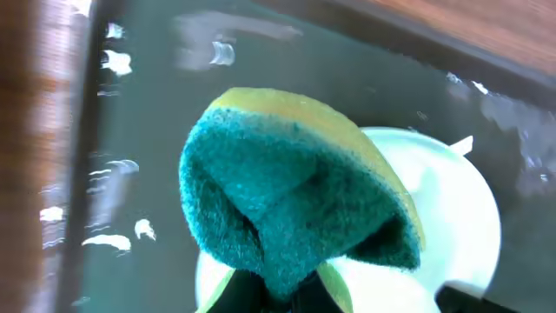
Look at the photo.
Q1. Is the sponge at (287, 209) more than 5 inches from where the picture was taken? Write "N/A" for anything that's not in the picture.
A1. No

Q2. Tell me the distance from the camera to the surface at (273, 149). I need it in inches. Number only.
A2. 2.5

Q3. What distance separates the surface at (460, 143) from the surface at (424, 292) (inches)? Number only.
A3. 4.4

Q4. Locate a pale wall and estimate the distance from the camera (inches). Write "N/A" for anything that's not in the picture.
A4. N/A

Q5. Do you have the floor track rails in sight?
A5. No

